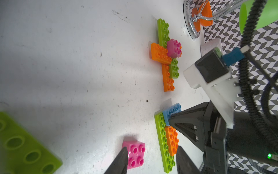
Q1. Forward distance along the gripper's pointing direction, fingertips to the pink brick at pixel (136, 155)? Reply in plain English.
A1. 3.1 cm forward.

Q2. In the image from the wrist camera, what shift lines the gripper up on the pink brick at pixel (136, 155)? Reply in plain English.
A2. I'd say 1.5 cm left and 6.1 cm down.

